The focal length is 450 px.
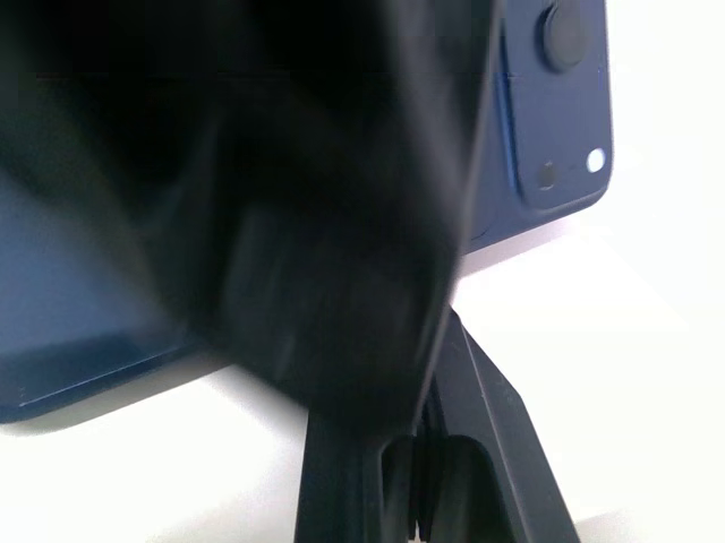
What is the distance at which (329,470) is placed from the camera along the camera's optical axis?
5.7cm

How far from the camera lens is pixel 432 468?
63 mm

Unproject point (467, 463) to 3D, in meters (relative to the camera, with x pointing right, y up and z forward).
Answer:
(0.015, -0.026, 0.060)

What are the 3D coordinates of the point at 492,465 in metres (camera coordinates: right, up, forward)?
(0.017, -0.025, 0.057)

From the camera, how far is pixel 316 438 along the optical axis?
6.2 cm

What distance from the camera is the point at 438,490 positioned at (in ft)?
0.21

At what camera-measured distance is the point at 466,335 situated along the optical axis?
0.247 ft

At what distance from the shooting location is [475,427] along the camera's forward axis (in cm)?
6.1

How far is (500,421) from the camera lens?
6.3 cm

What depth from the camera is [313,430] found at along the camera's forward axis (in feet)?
0.21

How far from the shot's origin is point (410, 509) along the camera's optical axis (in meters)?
0.07
